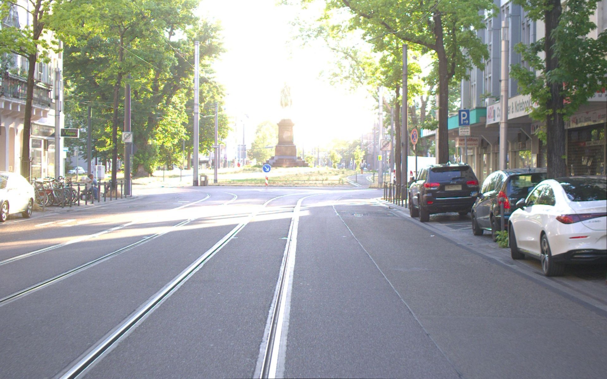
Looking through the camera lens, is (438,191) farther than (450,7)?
No

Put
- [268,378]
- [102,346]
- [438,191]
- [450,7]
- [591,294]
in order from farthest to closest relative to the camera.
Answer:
[450,7], [438,191], [591,294], [102,346], [268,378]

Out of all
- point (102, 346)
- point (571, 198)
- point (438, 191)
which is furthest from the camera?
point (438, 191)

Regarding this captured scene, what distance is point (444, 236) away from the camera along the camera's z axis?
26036 millimetres

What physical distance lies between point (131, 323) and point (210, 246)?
34.8ft

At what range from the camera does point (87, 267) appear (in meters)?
17.1

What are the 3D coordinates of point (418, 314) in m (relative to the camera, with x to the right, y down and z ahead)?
(1.25, 1.36, 11.55)

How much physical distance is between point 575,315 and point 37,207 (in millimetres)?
25809

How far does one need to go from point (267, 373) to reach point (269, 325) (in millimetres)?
2450

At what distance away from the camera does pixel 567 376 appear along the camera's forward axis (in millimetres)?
8237

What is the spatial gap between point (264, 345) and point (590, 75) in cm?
1334

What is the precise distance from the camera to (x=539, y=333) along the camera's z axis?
34.6 feet

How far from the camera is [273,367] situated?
8.55 metres

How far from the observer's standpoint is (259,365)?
8.51m

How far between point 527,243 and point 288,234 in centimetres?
814

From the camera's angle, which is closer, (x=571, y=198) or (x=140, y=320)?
(x=140, y=320)

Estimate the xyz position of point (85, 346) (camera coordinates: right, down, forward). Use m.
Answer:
(-1.86, 1.38, 9.32)

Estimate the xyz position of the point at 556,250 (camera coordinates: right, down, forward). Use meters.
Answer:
(3.79, 0.97, 16.13)

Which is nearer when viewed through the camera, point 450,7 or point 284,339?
point 284,339

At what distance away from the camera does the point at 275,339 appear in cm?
985

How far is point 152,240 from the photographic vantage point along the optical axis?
2328 centimetres

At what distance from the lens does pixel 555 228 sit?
1615 cm

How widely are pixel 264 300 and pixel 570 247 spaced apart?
5262 millimetres
